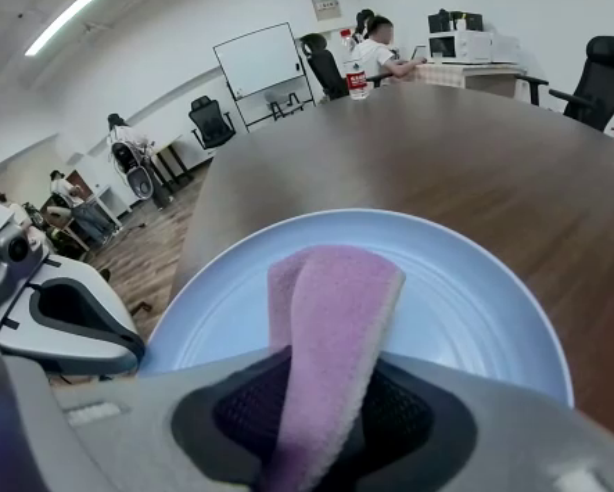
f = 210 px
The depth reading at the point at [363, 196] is 227 millimetres.
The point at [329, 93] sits 1641 millimetres from the camera.
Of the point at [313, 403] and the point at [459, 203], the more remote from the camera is the point at [459, 203].
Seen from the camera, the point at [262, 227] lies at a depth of 247 millimetres.
